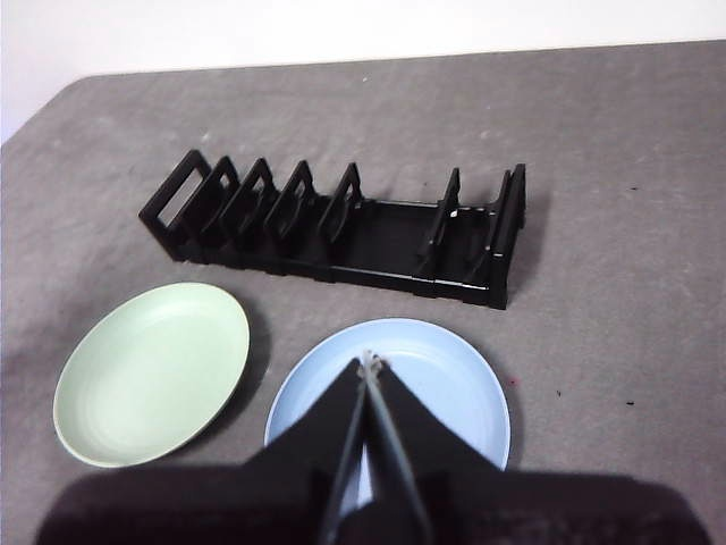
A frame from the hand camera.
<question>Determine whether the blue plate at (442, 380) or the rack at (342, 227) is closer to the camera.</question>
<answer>The blue plate.</answer>
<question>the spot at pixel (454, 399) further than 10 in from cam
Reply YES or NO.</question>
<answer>YES.</answer>
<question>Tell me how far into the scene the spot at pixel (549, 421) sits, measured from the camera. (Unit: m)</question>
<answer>0.409 m.</answer>
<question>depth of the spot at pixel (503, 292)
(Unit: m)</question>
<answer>0.466 m.</answer>
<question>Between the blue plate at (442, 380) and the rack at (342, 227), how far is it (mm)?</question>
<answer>207 mm.</answer>
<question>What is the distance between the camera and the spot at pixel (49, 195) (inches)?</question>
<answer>30.5 in.</answer>
